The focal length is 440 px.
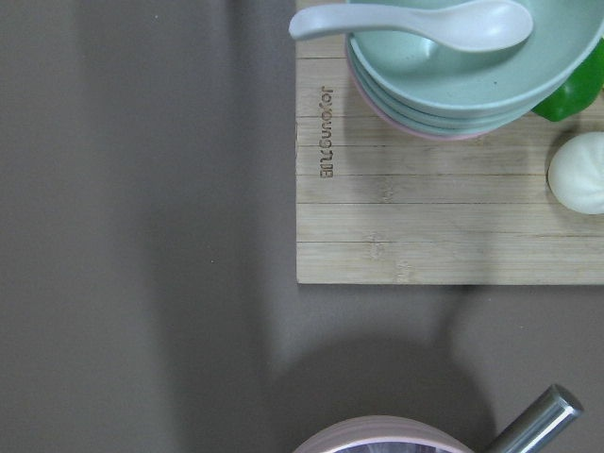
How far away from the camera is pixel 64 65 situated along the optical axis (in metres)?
0.359

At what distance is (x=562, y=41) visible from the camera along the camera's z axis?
0.241 metres

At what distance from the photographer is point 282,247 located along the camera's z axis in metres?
0.358

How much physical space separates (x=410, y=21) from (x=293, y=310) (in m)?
0.229

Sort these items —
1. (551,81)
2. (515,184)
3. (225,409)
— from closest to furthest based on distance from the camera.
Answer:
1. (551,81)
2. (515,184)
3. (225,409)

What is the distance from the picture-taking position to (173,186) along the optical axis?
0.360 m

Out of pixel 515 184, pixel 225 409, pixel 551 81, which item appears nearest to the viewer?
pixel 551 81

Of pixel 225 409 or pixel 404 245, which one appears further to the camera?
pixel 225 409

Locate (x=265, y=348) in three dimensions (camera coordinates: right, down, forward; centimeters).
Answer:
(-3.1, 10.3, 36.4)

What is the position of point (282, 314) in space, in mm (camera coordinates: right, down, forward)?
(-17, 74, 362)

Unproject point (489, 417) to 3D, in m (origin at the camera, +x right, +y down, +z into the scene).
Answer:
(0.153, 0.159, 0.359)

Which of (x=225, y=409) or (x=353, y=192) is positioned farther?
(x=225, y=409)

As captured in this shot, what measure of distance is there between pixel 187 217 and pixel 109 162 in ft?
0.260

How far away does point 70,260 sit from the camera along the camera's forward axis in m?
0.367

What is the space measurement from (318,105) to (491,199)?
0.154 m

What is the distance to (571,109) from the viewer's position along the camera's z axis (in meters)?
0.301

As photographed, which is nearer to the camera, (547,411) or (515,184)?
(547,411)

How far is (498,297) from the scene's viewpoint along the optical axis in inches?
13.90

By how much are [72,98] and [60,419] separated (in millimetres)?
273

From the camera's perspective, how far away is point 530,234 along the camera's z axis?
0.342m

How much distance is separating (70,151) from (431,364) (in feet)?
1.139

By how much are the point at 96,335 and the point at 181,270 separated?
93mm

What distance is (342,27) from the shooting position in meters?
0.236
